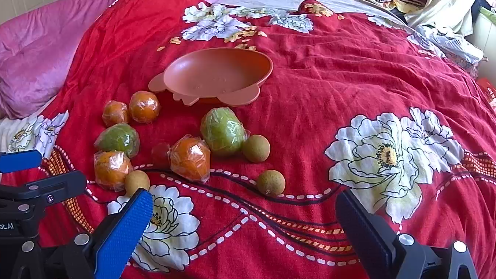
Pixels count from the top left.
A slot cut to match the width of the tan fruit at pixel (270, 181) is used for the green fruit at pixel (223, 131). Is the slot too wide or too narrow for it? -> too narrow
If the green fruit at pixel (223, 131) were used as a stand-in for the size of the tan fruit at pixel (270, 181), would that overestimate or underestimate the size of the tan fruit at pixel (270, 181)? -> overestimate
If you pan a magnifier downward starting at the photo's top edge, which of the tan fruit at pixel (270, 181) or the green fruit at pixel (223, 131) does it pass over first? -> the green fruit
